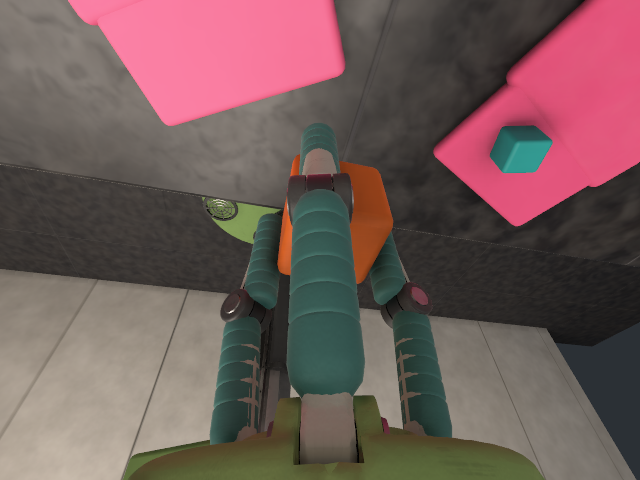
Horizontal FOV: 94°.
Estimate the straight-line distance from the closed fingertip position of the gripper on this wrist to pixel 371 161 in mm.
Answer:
262

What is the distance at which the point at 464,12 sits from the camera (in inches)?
10.47

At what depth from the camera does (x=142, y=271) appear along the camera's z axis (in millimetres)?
1857

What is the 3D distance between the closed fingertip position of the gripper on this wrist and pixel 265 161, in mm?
261

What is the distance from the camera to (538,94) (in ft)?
0.973

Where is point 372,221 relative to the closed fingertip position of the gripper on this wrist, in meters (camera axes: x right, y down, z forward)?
(0.017, 0.006, -0.030)

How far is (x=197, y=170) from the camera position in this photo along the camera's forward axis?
1.234ft

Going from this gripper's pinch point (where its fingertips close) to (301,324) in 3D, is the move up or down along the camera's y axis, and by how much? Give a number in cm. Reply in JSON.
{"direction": "down", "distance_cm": 2.7}

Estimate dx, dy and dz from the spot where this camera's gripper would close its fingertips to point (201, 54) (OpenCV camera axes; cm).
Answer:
(-10.7, -15.5, 13.6)

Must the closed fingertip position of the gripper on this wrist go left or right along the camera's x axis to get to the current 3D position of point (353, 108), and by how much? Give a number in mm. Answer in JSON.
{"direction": "right", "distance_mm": 36}

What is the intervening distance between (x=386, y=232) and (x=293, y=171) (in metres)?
0.042

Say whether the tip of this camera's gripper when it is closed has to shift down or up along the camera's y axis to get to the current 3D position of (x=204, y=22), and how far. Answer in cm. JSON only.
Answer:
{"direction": "up", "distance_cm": 17.1}

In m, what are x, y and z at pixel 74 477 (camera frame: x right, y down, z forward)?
(-1.049, 1.015, 1.274)

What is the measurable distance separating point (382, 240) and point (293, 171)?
4.3cm

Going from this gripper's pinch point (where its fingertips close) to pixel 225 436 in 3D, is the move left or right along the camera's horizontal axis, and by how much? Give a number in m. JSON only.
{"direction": "left", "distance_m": 0.027}

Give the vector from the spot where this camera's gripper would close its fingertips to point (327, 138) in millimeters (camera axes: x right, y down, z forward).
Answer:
(2, -24, -27)

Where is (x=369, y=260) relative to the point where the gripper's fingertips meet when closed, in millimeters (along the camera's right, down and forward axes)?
(18, 20, -17)

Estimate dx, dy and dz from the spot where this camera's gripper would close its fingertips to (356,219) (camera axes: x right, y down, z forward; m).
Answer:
(0.012, 0.005, -0.031)

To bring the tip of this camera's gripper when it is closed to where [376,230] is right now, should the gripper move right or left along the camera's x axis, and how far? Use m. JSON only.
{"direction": "right", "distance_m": 0.019}

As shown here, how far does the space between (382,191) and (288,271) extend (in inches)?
1.91
